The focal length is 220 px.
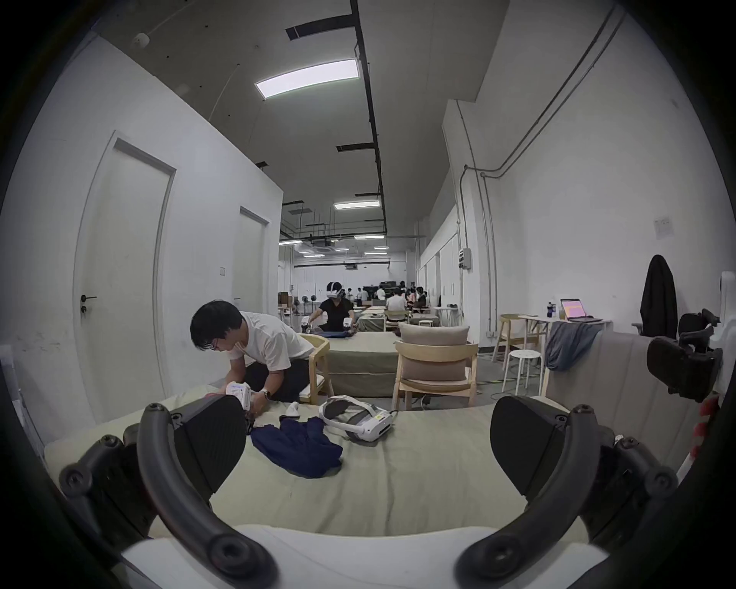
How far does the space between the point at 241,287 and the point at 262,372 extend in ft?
6.47

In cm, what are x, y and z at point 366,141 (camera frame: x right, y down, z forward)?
(-5.3, -424.5, 506.9)

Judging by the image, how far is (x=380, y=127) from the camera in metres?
4.45

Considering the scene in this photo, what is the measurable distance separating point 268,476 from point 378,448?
1.205ft

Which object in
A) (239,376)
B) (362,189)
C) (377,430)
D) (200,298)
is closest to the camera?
(377,430)

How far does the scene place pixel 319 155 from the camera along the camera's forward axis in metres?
5.56

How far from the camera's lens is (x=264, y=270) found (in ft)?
10.88

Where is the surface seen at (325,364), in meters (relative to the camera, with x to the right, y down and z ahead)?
(-0.276, 0.448, 1.352)

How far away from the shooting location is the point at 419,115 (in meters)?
3.94

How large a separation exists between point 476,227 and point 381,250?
15.906 ft

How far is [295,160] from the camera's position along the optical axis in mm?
5651

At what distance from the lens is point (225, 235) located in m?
2.28

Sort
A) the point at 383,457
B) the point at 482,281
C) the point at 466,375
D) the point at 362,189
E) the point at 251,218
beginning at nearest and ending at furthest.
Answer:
the point at 383,457, the point at 466,375, the point at 251,218, the point at 482,281, the point at 362,189

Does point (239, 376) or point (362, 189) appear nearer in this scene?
point (239, 376)

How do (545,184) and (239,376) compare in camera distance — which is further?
(545,184)

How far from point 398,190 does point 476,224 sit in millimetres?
5242

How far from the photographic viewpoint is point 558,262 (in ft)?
6.53

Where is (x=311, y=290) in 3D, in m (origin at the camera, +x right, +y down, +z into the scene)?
(-2.170, -0.171, 8.160)

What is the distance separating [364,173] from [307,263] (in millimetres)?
3989

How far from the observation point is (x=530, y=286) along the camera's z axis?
105.51 inches

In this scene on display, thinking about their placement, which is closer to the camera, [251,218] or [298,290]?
[251,218]

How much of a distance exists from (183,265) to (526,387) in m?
3.73

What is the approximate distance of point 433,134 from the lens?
459.0 centimetres
